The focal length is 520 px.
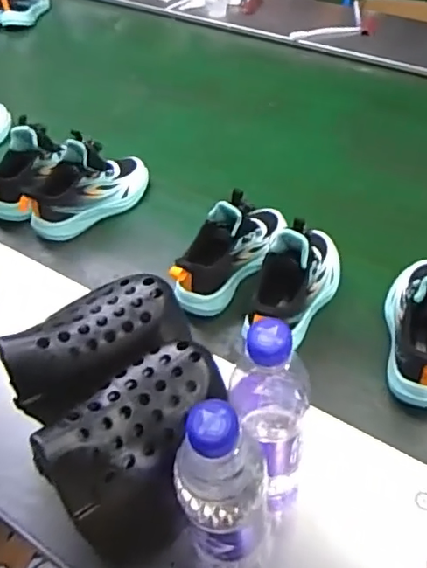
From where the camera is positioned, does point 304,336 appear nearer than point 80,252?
Yes

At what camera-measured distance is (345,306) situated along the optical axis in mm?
691

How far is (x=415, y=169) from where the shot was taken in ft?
2.91

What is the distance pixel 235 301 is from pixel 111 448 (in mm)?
295

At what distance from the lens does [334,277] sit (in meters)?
0.68

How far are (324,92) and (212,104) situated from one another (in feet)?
0.72

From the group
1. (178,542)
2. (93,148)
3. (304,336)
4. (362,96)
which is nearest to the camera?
(178,542)

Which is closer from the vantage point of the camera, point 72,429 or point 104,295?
point 72,429

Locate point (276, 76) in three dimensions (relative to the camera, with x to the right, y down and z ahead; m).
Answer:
(0.128, -0.418, 0.986)

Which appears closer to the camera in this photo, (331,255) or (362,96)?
(331,255)

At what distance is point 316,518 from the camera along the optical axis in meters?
0.52

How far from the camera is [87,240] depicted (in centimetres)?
79.6

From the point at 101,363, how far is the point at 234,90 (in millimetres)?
708

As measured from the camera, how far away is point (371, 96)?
3.016ft

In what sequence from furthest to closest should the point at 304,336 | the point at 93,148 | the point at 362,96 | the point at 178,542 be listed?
the point at 362,96 > the point at 93,148 > the point at 304,336 > the point at 178,542

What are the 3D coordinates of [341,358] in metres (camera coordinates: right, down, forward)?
(0.159, 0.087, 0.644)

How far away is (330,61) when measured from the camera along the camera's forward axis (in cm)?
98.6

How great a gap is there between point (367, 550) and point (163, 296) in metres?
0.30

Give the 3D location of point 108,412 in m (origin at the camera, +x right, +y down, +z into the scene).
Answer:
(-0.079, 0.095, 0.430)

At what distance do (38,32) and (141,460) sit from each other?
134.8 cm

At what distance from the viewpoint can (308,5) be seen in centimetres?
153.9

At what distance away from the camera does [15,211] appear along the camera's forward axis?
31.09 inches

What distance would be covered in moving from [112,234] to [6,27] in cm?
87.9
